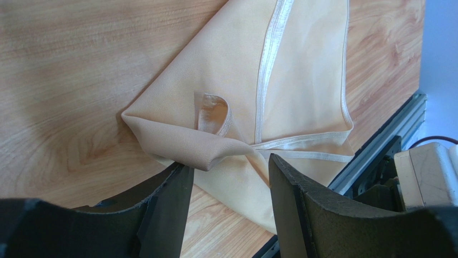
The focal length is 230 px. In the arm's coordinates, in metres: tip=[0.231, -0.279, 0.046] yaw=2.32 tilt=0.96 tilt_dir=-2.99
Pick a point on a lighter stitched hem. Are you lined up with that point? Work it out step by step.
Lighter stitched hem: pixel (267, 80)
Going straight down, the gripper lands at: (199, 150)
Offset right in the image ≈ 0.069 m
Offset up in the image ≈ 0.057 m
Image right, in the arm's axes = (cos(yaw), sin(yaw)) = (cos(2.32), sin(2.32)) = (-0.681, 0.732)
Image up, in the arm's axes = (-sin(yaw), cos(yaw)) = (-0.732, -0.681)
Move = offset right × image right + offset up × image up = 0.069 × (-0.681, 0.732) + 0.057 × (-0.732, -0.681) = (-0.089, 0.012) m
Target = tip + move = (0.231, -0.279) + (-0.089, 0.012) = (0.142, -0.267) m
Distance to move = √((-0.089)² + 0.012²) = 0.090 m
Lined up (within 0.02 m)? 0.090 ≥ 0.02, so no
